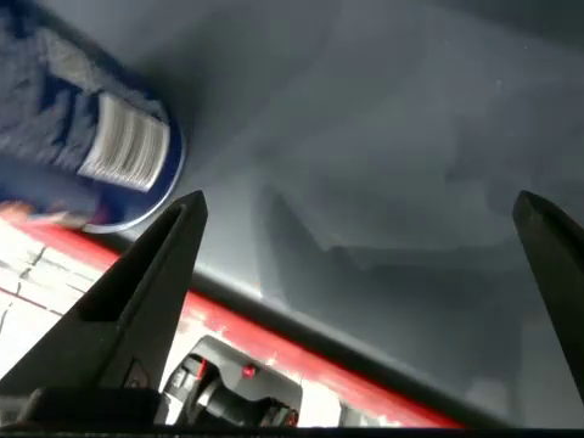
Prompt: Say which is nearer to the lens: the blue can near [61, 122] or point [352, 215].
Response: The nearer one is the blue can near [61, 122].

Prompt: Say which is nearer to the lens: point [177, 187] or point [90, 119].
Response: The nearer one is point [90, 119].

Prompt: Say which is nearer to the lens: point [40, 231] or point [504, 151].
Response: The nearer one is point [504, 151].

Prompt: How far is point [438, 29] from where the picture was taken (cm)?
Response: Roughly 15.9 cm.

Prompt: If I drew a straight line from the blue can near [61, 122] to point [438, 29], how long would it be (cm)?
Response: Just about 13.9 cm.

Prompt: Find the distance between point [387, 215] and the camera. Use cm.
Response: Depth: 15.2 cm.

